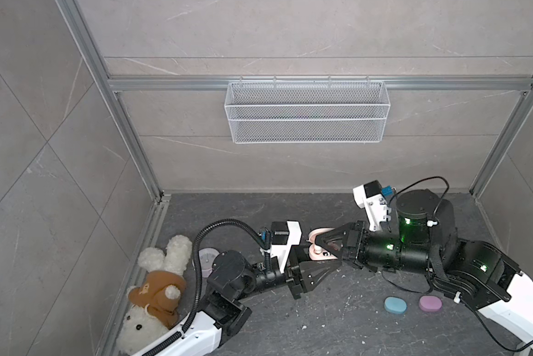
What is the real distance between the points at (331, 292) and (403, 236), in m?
0.545
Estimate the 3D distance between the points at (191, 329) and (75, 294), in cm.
46.4
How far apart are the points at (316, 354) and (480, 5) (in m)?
0.950
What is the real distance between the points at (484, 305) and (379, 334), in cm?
50.8
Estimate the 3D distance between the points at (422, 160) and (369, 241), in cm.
76.2
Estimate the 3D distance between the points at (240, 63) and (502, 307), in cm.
83.7
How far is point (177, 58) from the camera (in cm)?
89.7
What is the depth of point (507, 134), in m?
1.053
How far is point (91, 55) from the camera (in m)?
0.858
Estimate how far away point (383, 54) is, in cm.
89.0
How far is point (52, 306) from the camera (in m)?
0.761
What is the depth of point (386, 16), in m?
0.816
